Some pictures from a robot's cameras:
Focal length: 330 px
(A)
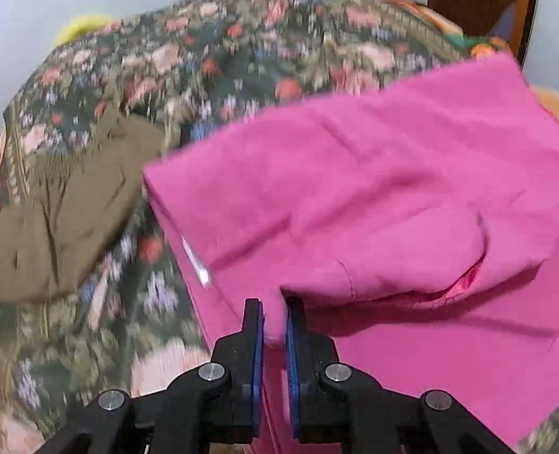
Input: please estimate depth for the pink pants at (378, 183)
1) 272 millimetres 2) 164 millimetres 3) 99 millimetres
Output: 2
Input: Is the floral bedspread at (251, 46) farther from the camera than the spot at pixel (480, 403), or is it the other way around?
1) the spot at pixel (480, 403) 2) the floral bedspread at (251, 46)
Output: 2
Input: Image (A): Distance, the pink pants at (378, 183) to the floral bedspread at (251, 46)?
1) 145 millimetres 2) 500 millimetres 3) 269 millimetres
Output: 3
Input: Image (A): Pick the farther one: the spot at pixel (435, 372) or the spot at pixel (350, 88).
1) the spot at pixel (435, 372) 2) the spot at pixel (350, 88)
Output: 2
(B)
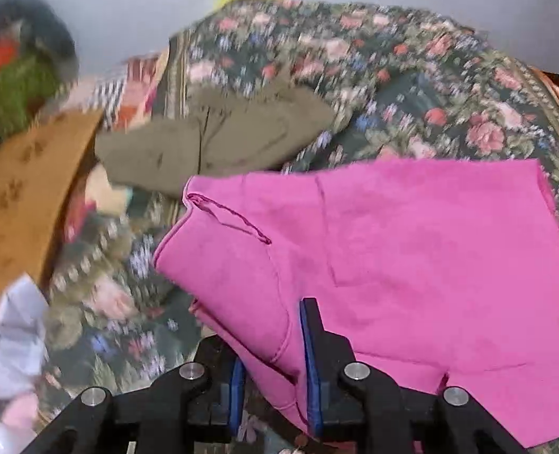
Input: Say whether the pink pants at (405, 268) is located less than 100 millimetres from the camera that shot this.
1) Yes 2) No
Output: 2
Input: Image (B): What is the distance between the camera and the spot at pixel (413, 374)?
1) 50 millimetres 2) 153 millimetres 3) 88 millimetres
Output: 2
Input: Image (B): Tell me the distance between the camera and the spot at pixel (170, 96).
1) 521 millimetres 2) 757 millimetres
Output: 1
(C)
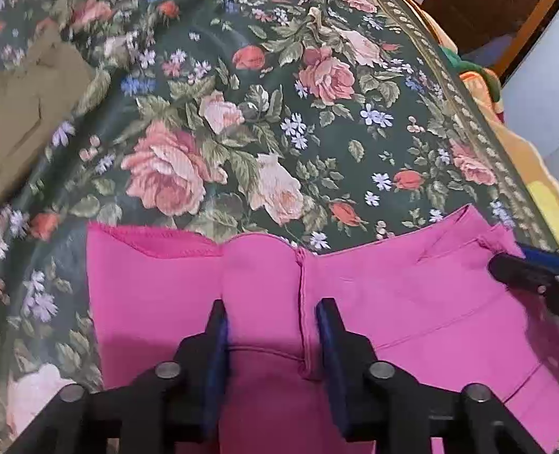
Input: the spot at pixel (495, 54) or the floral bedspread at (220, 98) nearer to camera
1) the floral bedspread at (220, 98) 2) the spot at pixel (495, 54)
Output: 1
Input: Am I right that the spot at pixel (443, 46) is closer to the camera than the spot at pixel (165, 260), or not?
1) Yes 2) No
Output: 2
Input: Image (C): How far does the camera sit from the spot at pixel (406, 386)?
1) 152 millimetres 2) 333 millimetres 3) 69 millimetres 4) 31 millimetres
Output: 3
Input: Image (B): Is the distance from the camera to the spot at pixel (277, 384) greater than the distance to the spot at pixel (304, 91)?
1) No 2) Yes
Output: 1
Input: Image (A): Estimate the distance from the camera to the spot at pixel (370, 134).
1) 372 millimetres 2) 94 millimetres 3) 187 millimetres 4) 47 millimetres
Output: 3
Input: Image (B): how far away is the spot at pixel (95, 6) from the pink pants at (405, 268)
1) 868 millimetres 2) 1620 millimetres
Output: 2
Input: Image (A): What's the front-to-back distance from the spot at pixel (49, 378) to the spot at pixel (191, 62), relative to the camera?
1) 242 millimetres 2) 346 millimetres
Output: 1
